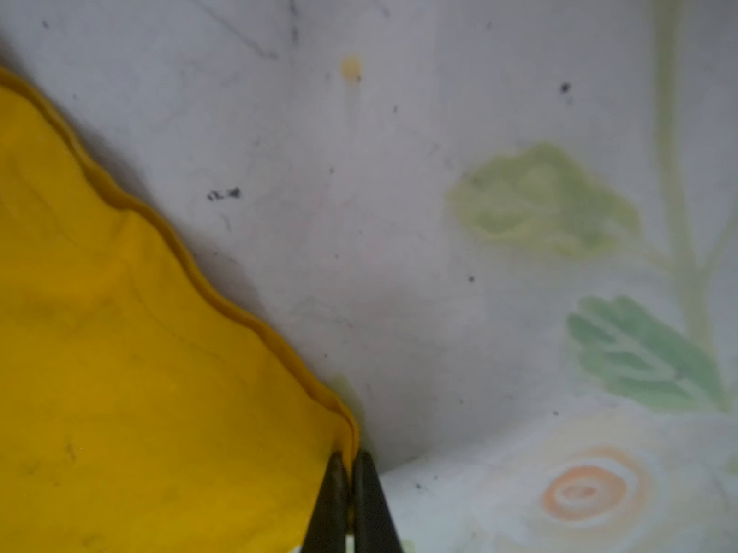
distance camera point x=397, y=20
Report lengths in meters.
0.065 m.
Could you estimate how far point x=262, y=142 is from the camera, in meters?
0.070 m.
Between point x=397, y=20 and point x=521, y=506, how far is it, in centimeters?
12.7 cm.
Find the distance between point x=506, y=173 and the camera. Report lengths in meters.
0.072 m.
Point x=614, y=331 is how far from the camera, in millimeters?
82 mm.
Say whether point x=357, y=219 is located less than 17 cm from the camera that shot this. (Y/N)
Y.
